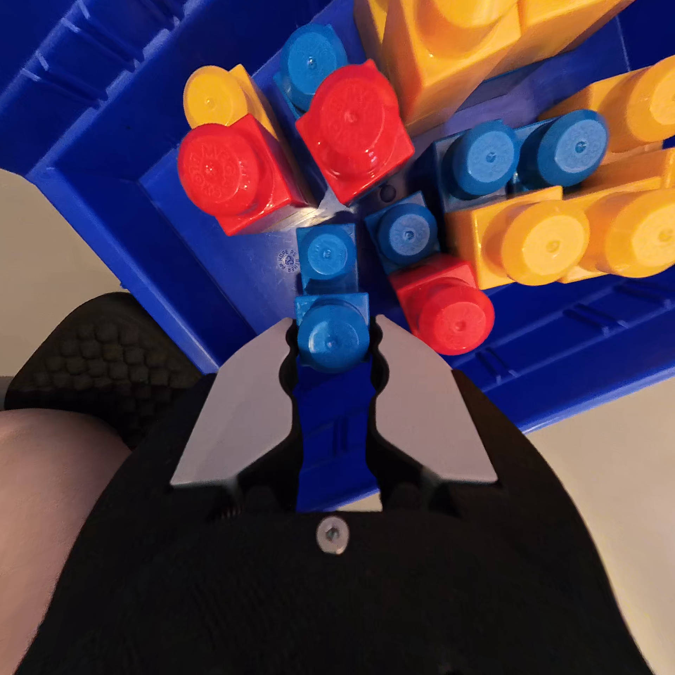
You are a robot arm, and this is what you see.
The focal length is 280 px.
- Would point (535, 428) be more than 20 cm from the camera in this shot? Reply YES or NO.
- NO.
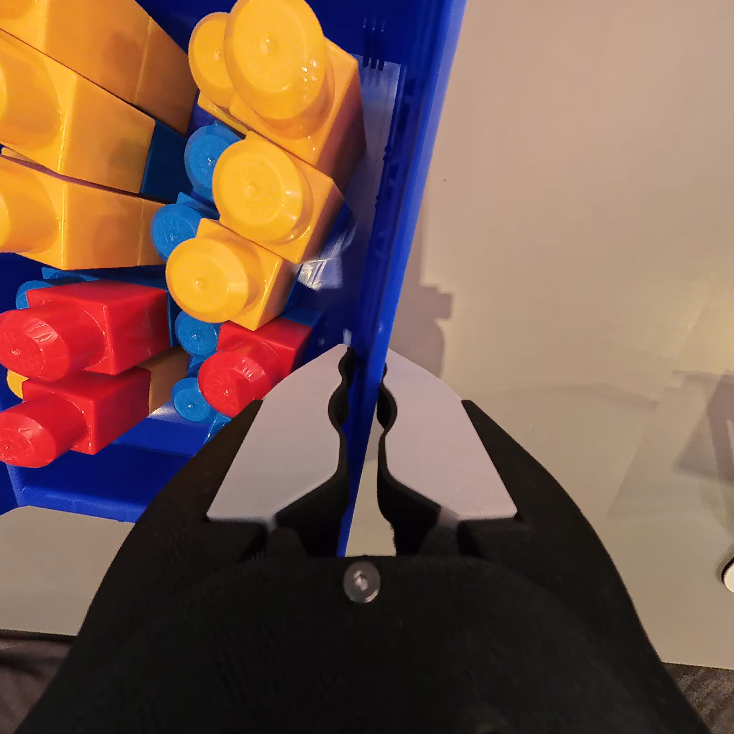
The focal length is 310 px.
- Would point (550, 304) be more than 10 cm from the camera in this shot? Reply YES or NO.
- YES.
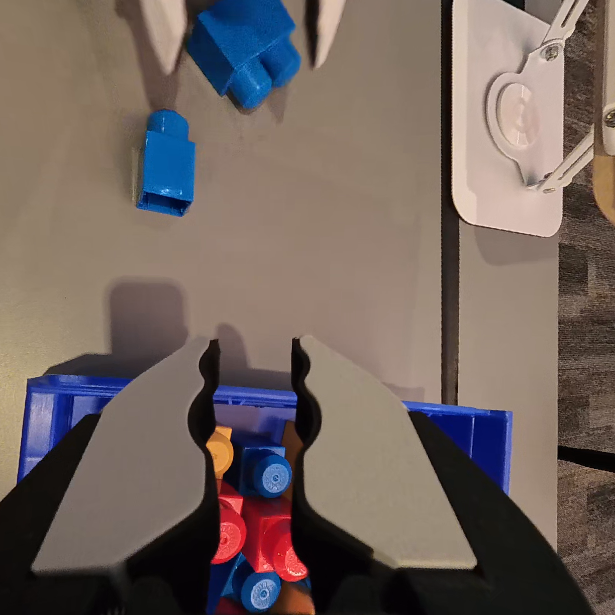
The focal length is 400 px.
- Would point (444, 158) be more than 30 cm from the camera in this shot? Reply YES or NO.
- YES.
